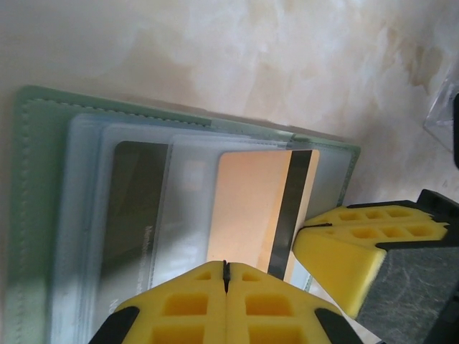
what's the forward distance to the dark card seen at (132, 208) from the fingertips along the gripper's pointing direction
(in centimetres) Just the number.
0.7

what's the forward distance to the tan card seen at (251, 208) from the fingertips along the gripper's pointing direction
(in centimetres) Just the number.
3.4

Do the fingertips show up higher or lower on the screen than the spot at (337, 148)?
lower

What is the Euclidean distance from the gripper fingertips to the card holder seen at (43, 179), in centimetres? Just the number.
6.3

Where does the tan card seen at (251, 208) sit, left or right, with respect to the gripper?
right

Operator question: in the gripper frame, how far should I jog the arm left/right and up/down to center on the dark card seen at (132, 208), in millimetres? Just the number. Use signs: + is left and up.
31, 22

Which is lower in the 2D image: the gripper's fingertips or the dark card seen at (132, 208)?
the gripper's fingertips

